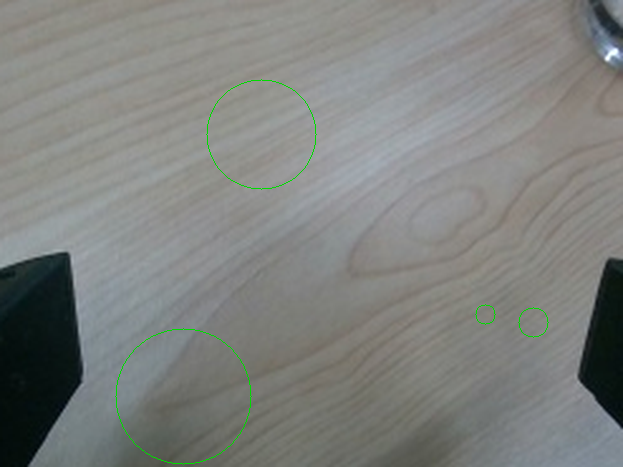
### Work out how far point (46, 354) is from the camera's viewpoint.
About 3.1 inches.

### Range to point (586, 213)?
The depth is 6.1 inches.

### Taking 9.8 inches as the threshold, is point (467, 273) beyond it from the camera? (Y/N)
N.

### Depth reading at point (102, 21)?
Roughly 6.7 inches from the viewpoint.

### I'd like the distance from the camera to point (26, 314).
It's 3.0 inches away.

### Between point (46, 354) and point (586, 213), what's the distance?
It comes to 5.5 inches.

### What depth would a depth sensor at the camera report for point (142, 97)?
6.2 inches.

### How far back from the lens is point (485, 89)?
Roughly 6.8 inches from the viewpoint.

